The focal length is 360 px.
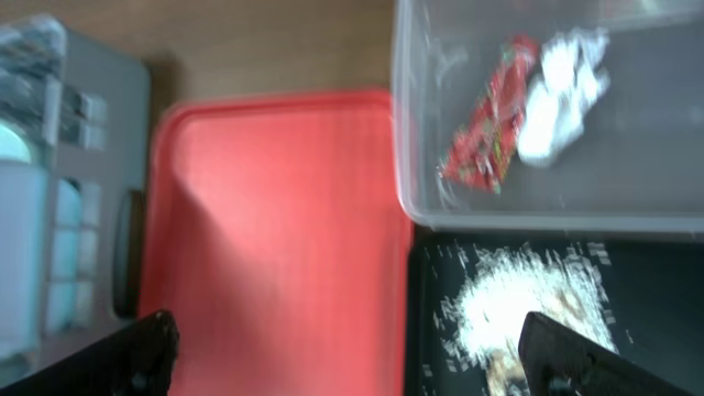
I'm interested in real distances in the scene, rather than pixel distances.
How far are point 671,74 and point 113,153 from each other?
21.20 inches

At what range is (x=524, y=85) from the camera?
299mm

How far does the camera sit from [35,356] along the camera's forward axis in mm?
321

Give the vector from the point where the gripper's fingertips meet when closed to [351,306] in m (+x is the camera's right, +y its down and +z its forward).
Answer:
(0.003, 0.069, 0.245)

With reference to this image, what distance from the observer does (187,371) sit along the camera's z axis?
0.382 meters

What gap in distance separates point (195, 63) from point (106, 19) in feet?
0.578

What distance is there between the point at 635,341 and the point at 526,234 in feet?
0.360

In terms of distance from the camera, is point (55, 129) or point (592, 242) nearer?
point (592, 242)

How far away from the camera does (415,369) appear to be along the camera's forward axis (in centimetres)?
30.7

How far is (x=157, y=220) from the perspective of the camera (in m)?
0.408

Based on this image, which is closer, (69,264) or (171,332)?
(171,332)

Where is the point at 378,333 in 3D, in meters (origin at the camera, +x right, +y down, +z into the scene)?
(0.028, 0.126, 0.330)

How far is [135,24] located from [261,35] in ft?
0.643

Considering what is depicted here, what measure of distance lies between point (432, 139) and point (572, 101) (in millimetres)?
113

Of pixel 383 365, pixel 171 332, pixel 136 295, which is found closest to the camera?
pixel 171 332

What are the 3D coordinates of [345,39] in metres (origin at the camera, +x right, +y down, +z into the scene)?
(-0.003, -0.168, 0.379)

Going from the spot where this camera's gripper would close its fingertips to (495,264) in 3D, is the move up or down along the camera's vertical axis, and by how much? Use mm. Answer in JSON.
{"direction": "down", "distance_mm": 23}

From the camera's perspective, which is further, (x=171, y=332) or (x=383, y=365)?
(x=383, y=365)

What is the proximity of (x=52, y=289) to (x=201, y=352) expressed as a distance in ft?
0.508

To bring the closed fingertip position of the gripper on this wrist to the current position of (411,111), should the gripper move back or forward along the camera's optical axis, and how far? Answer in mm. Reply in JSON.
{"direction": "forward", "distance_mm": 157}

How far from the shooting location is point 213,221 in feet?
1.294

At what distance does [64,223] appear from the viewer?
1.155 feet

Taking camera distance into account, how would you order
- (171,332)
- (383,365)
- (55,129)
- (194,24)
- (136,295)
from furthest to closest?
(194,24) > (136,295) > (55,129) > (383,365) > (171,332)

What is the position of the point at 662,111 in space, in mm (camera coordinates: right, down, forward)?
(252, -69, 283)

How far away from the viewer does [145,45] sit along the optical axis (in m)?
0.460

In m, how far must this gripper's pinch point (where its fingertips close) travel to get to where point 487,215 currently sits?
0.250

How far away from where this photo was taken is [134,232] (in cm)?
41.6
